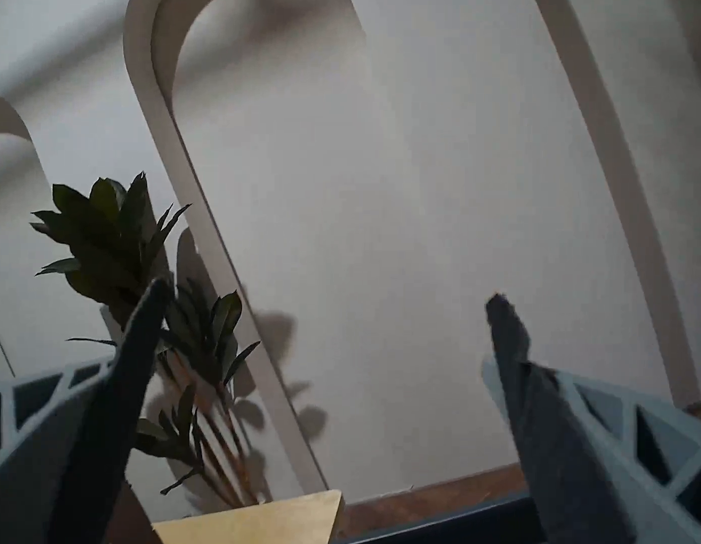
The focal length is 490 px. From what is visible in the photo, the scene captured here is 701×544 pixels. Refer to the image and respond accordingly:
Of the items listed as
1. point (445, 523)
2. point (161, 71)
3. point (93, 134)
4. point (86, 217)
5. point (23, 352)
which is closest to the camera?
point (445, 523)

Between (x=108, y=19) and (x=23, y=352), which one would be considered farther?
(x=23, y=352)

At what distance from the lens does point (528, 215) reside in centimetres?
146.5

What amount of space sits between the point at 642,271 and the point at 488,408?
2.345ft

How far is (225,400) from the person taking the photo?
1.71 m

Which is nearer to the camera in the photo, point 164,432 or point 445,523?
point 445,523

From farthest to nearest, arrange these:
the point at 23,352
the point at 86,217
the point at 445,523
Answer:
1. the point at 23,352
2. the point at 86,217
3. the point at 445,523

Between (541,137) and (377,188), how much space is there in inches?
22.00

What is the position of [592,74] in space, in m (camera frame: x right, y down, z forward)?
(0.794, -0.627, 1.519)

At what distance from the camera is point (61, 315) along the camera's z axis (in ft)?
6.64

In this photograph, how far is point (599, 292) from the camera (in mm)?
1482

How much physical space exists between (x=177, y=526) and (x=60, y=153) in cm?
144.2

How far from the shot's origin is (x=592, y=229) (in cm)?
144.4

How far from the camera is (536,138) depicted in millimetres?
1412

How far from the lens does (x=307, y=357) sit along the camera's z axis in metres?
1.90

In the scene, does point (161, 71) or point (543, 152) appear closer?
point (543, 152)

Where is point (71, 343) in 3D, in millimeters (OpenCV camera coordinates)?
(-1217, 329, 2044)

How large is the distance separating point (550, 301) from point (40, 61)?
1.96m

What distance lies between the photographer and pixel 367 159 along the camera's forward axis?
1.69m

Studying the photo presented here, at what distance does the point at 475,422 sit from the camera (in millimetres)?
1840

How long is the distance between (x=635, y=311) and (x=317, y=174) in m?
1.11

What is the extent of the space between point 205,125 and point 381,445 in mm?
1393

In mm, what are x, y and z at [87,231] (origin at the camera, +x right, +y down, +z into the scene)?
(-778, -111, 1379)
